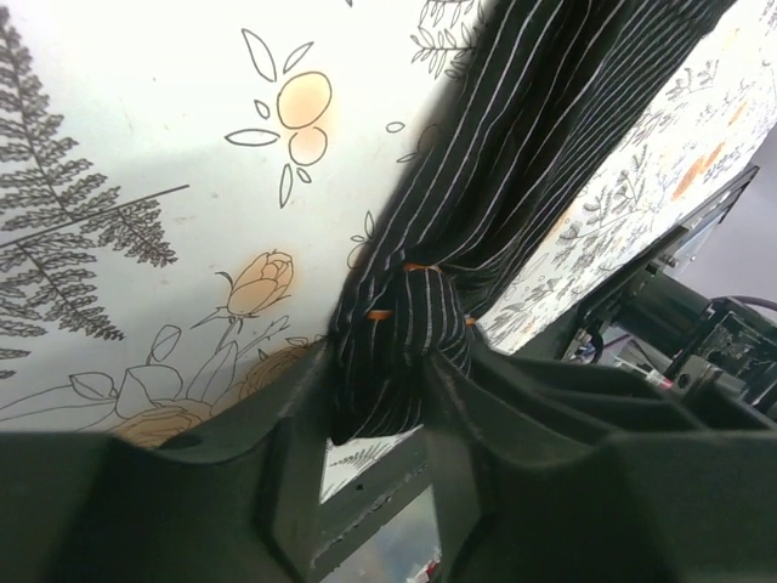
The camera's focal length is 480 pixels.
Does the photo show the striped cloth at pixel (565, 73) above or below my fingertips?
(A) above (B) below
A
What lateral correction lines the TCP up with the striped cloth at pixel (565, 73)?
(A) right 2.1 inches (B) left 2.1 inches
A
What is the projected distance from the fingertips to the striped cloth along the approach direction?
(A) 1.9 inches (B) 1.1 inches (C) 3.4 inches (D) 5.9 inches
A
